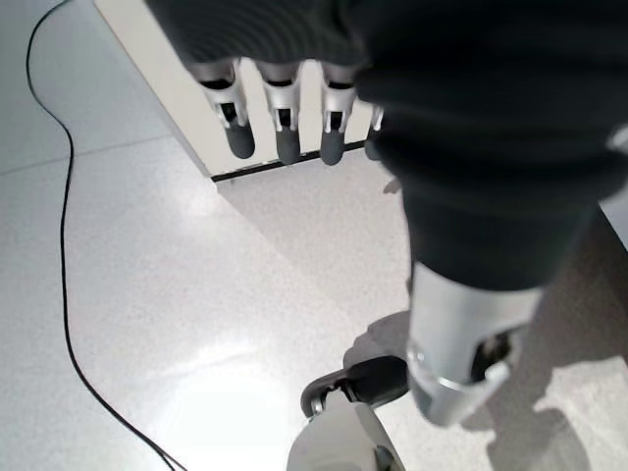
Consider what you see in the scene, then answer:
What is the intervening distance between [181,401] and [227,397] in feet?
0.271

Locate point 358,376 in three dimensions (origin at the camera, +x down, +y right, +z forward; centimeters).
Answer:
(19.4, 8.1, 49.4)

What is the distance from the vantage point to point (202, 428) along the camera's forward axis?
52.5cm

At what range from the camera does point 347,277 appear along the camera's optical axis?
0.593m

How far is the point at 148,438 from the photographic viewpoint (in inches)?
20.73

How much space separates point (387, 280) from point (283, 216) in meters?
0.252

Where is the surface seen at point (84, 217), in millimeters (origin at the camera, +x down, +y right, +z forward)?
(-89, -488, 663)

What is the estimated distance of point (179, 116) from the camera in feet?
1.655

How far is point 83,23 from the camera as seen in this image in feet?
2.790

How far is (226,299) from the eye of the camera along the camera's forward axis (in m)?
0.589

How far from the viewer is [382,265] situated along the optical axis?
0.597 metres

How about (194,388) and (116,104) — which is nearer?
(194,388)

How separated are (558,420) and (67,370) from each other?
86.6cm

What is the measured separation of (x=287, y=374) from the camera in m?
0.542

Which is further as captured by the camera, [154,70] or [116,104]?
[116,104]

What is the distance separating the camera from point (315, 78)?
0.503 metres

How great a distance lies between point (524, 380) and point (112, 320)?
759 mm

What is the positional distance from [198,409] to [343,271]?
36.3cm

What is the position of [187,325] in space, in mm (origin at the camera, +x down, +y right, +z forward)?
(128, -232, 578)

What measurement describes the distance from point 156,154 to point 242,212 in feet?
0.848

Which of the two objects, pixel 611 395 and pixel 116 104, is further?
pixel 116 104
